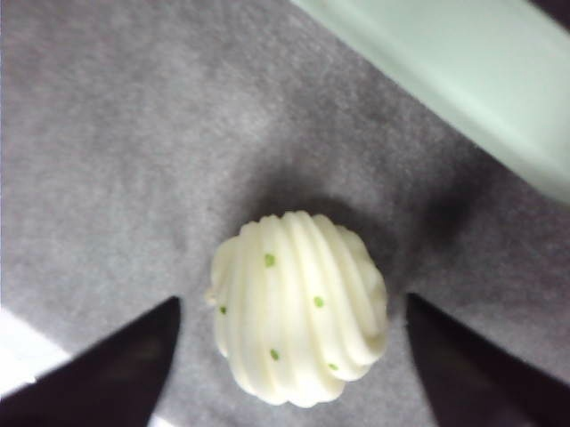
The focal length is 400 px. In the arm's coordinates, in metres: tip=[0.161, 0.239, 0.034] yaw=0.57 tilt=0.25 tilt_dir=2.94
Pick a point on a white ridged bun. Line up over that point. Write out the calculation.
White ridged bun: pixel (298, 307)
Where the gripper would land: (295, 308)
Gap right in the image: about 0.004 m
Gap up in the image: about 0.009 m
Image right, in the arm's axes = (cos(yaw), sin(yaw)) = (cos(0.57), sin(0.57)) = (0.842, 0.540)
Image up, in the arm's axes = (-sin(yaw), cos(yaw)) = (-0.540, 0.842)
Move = gap right * image right + gap up * image up = 0.004 * (0.842, 0.540) + 0.009 * (-0.540, 0.842) = (-0.001, 0.010) m
Target = tip + move = (0.161, 0.239) + (-0.001, 0.010) = (0.160, 0.249) m
Length of the move = sqrt((-0.001)^2 + 0.010^2) = 0.010 m
Lined up to begin with (within 0.02 m)? 0.010 < 0.02, so yes
